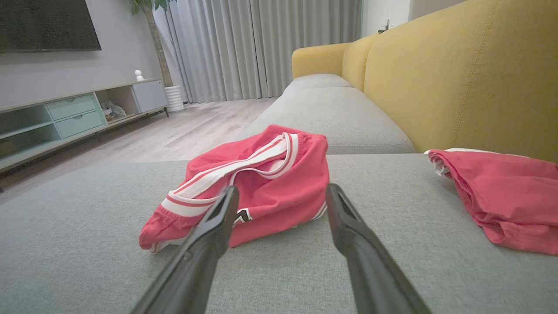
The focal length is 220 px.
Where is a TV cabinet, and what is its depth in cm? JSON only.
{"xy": [66, 118], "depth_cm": 171.7}
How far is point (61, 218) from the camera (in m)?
0.321
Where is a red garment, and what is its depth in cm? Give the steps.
Pixel: (262, 183)
Opposite edges: (147, 221), (326, 161)
Size in the image = sqrt((326 - 147)^2 + (221 - 161)^2) = 189 px
Real size ≈ 21.0 cm
Distance = focal length * real size / size in the image = 220 * 21.0 / 189 = 24.4 cm
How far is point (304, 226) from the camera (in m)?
0.258
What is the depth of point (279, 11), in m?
3.077
